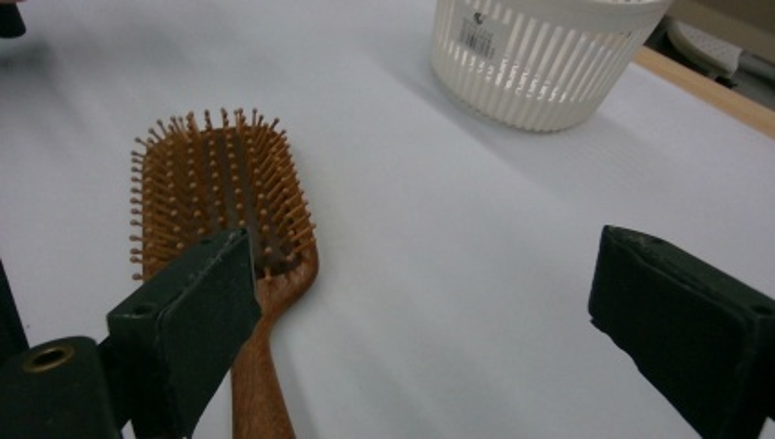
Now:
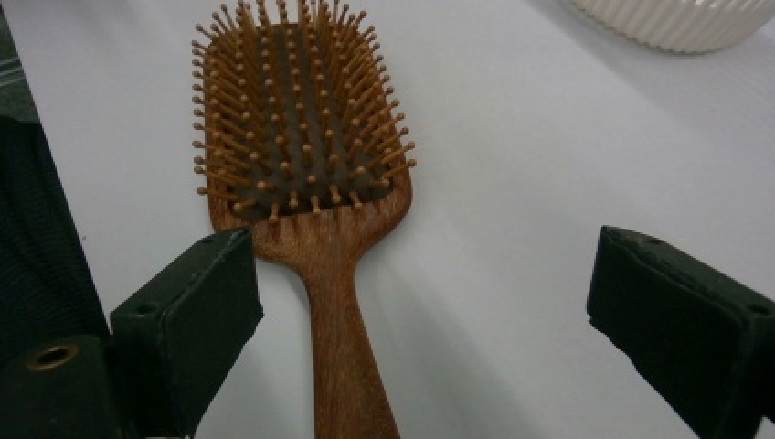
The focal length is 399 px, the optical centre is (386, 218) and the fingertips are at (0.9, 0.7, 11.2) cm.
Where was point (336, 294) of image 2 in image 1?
[251, 352]
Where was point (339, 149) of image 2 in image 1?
[254, 233]
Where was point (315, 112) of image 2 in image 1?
[233, 205]
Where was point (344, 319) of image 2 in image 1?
[258, 373]
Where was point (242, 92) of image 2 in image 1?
[172, 193]
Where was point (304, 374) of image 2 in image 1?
[227, 426]
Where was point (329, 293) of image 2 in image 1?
[246, 352]
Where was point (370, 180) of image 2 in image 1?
[280, 256]
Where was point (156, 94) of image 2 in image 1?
[96, 198]
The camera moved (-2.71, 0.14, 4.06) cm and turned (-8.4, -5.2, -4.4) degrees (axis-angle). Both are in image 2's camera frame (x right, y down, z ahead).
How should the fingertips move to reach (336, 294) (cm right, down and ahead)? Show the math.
Same point in image 1: (251, 352)
Lens distortion: small
Without the rotation = (251, 352) rotated by (8.4, 5.2, 4.4) degrees = (287, 278)
Shift in x = 287 - 336 = -49 px
Pixels from centre = 287 - 386 = -99 px
Depth = (focal length * move right - pixels from centre * move ahead) / shift = (399 * (-2.71) - (-99) * 4.06) / (-49) = (-1081.29 - (-401.94)) / (-49) = -679.35 / (-49) = 13.9 cm
Right of the camera = (x - centre x) * depth / focal length = (336 - 386) * 13.9 / 399 = -1.7 cm
Down from the camera = (y - centre y) * depth / focal length = (294 - 218) * 13.9 / 399 = 2.6 cm
Offset = (right, down, depth) - fingertips = (-1.7, 2.6, 13.9) - (0.9, 0.7, 11.2) = (-2.6, 1.9, 2.7) cm
Between the fingers? no
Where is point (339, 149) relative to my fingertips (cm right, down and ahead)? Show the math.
Same point in image 1: (254, 233)
Lens distortion: small
Without the rotation = (254, 233) rotated by (8.4, 5.2, 4.4) degrees = (294, 166)
Shift in x = 294 - 339 = -45 px
Pixels from centre = 294 - 386 = -92 px
Depth = (focal length * move right - pixels from centre * move ahead) / shift = (399 * (-2.71) - (-92) * 4.06) / (-45) = (-1081.29 - (-373.52)) / (-45) = -707.77 / (-45) = 15.7 cm
Right of the camera = (x - centre x) * depth / focal length = (339 - 386) * 15.7 / 399 = -1.8 cm
Down from the camera = (y - centre y) * depth / focal length = (149 - 218) * 15.7 / 399 = -2.7 cm
Offset = (right, down, depth) - fingertips = (-1.8, -2.7, 15.7) - (0.9, 0.7, 11.2) = (-2.7, -3.4, 4.5) cm
Between the fingers? no
